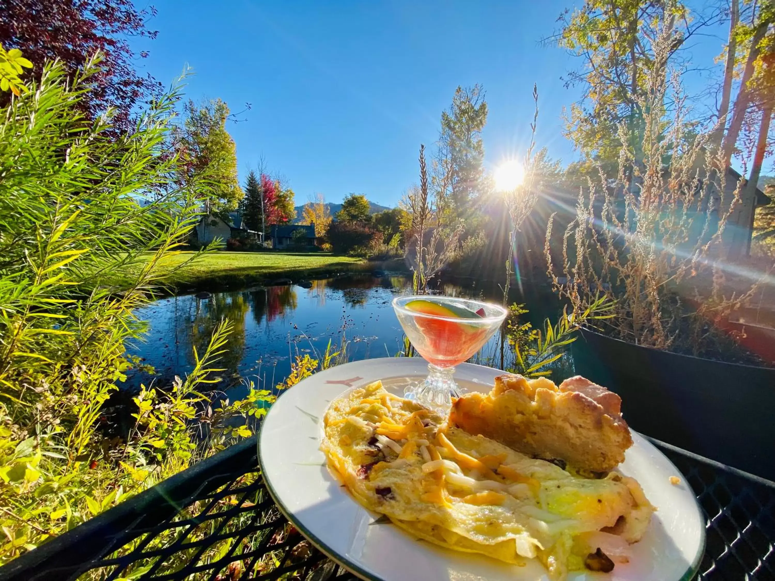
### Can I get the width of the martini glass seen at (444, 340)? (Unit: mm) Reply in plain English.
Somewhere near 79 millimetres.

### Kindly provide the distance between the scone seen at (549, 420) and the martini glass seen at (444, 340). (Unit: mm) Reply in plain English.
About 83 millimetres, straight-line.

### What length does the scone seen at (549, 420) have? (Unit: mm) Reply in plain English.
Maybe 101 millimetres.

